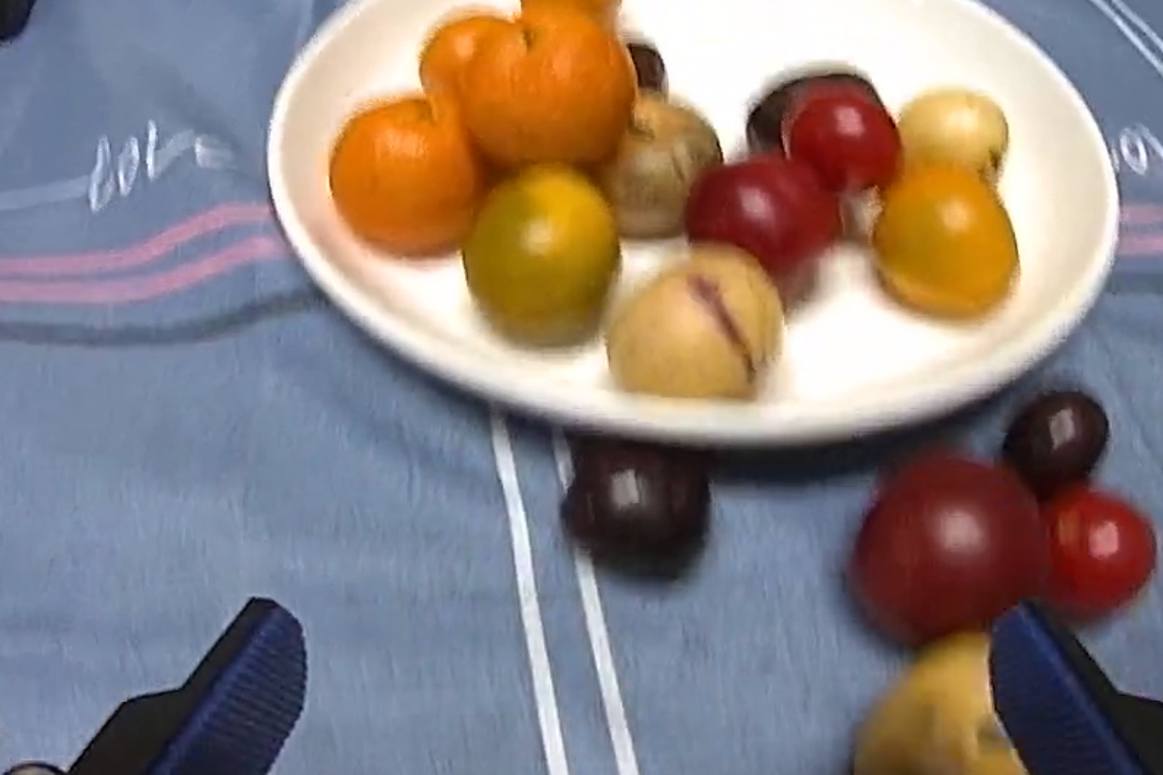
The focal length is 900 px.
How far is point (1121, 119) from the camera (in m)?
0.315
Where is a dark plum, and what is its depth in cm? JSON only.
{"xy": [635, 509], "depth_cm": 17.8}
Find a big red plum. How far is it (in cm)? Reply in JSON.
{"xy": [944, 546], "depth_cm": 16.1}
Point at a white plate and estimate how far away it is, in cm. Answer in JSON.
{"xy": [790, 10], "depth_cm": 33.2}
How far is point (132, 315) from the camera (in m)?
0.231
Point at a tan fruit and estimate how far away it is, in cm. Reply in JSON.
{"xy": [936, 771], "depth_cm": 13.6}
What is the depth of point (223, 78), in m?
0.305
